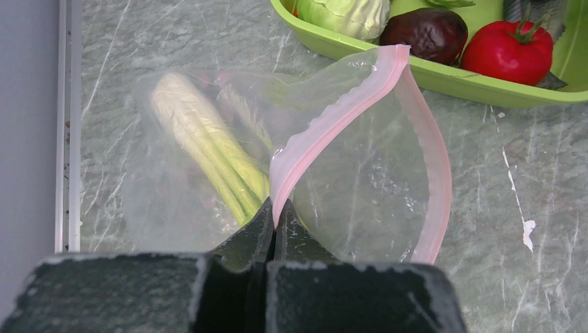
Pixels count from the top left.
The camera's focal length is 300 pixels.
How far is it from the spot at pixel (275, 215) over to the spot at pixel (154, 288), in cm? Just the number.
8
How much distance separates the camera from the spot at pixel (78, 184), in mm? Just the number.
376
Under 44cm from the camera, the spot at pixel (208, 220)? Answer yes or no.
Yes.
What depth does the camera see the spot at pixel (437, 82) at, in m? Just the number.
0.31
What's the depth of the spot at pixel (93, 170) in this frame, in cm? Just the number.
37
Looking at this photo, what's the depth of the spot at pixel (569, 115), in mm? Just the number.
336
